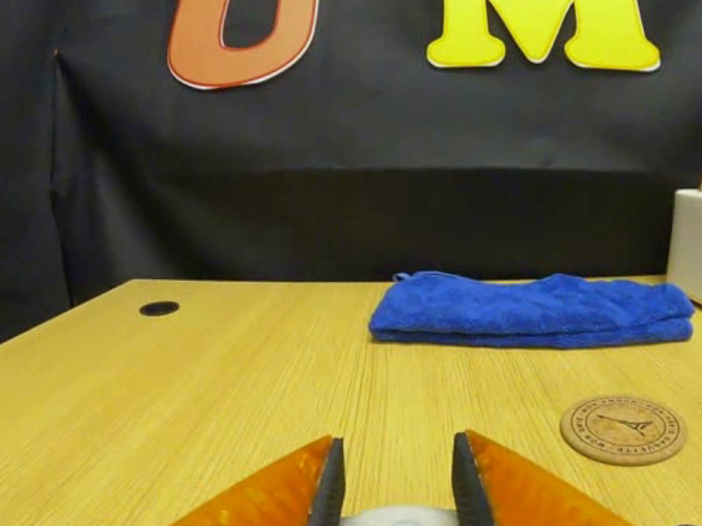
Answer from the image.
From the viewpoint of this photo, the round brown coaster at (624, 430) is 9 inches away.
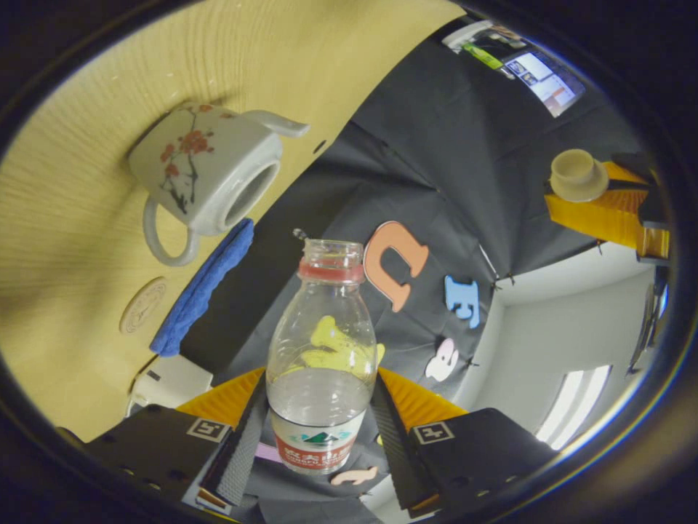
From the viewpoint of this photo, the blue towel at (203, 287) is 14 inches away.
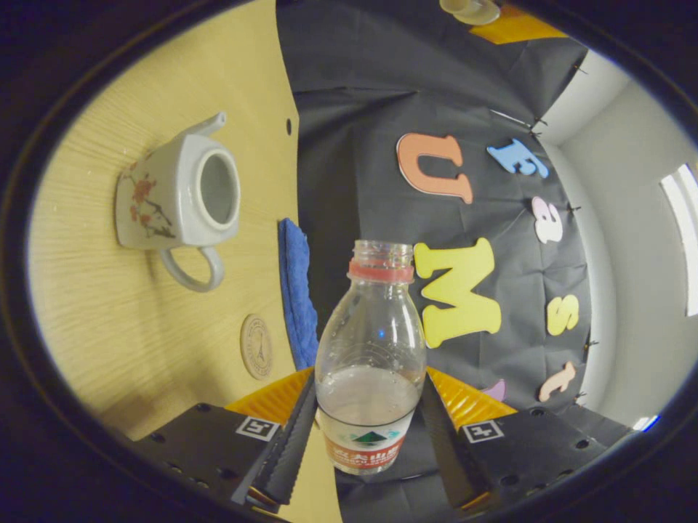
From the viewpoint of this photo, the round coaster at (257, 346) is 10 inches away.
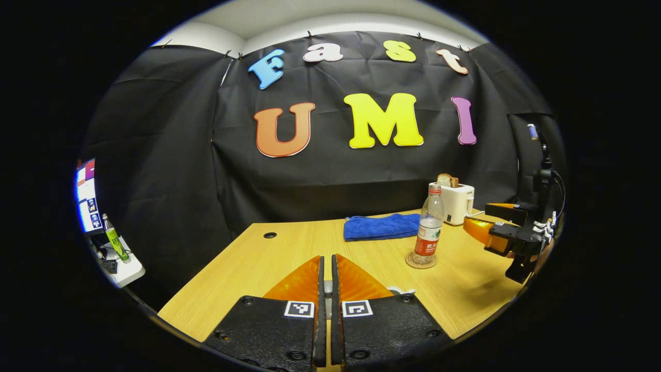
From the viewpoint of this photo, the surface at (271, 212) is 29 inches away.
